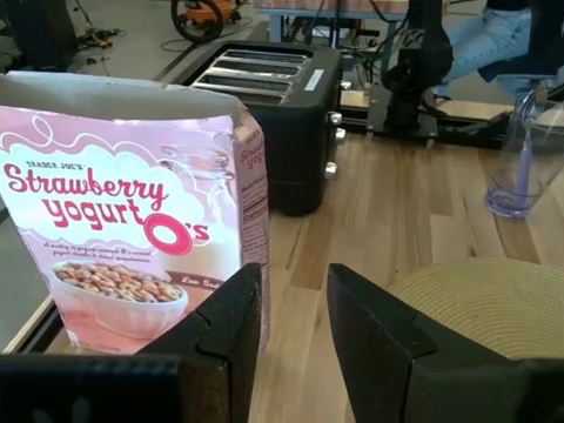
From where this photo was taken, how far away is pixel (53, 71), in cm? Digits only.
Answer:
327.7
Tell me how far into the scene pixel (121, 173) sits, measured from the camera. I need it in cm. Digits only.
Answer:
24.2
Does pixel (166, 310) sit beyond the 80 centimeters mark from the camera?
Answer:
No.
Depth estimate for pixel (86, 314), please. I need it in cm. Digits only.
Answer:
36.5
how far is it pixel (320, 33) to pixel (109, 168)
I need it in cm. Digits only.
Answer:
254.4
Is pixel (320, 33) further back in the scene than pixel (109, 168)?
Answer:
Yes.
Determine whether pixel (88, 102) is located at a distance greater than 60 centimeters from the camera.
Answer:
No.
